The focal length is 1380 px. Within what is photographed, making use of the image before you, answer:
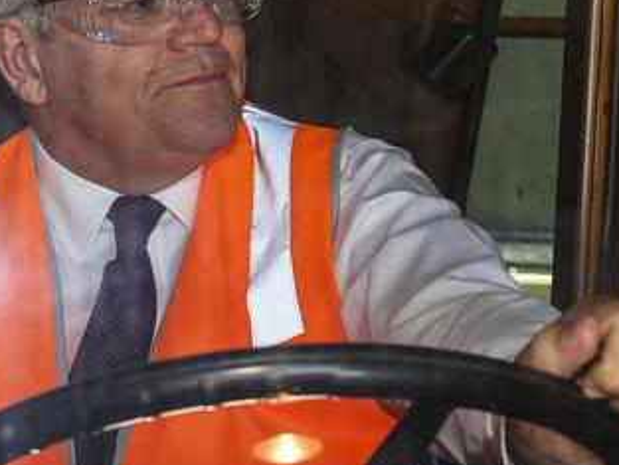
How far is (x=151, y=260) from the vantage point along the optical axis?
121cm

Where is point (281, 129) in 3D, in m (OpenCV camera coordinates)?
(-0.03, -0.10, 1.34)

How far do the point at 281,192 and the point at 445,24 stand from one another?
0.36 m

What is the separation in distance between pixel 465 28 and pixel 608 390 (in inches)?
32.4

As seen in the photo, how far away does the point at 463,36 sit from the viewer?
154 centimetres

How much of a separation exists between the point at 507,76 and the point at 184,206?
436 mm

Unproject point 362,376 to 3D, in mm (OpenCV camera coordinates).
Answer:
(27, 72, 694)

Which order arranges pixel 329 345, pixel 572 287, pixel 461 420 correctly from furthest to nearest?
pixel 572 287
pixel 461 420
pixel 329 345

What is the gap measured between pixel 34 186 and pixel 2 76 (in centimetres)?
14

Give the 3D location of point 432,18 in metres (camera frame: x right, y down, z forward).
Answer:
(0.13, -0.24, 1.54)

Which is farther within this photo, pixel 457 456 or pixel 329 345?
pixel 457 456

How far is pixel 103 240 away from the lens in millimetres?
1232

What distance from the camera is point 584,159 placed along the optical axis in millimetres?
1187

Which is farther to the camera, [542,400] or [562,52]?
[562,52]

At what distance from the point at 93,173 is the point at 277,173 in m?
0.17

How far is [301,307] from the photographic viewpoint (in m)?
1.22

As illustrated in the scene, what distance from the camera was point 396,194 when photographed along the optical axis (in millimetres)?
1281

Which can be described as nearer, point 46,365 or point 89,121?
point 46,365

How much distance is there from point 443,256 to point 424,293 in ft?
0.23

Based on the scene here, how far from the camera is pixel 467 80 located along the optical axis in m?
1.52

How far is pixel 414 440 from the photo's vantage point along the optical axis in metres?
0.75

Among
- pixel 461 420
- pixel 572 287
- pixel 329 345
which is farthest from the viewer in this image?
pixel 572 287

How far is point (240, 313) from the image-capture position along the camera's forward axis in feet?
3.84
